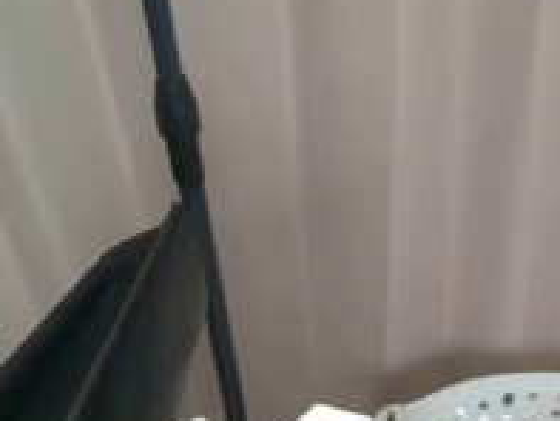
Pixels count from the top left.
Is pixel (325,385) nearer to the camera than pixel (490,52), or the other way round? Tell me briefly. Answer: That would be pixel (490,52).
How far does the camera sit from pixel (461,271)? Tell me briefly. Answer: It's roughly 129 centimetres from the lens.
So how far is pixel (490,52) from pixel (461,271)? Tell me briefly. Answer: Approximately 36 centimetres.
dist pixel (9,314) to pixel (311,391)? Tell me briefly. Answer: Around 46 centimetres, point to point.
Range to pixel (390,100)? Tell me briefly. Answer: About 109 centimetres.
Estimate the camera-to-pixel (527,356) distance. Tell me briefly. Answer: Approximately 140 centimetres.
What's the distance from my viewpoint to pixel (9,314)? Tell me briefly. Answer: 133 centimetres or so.
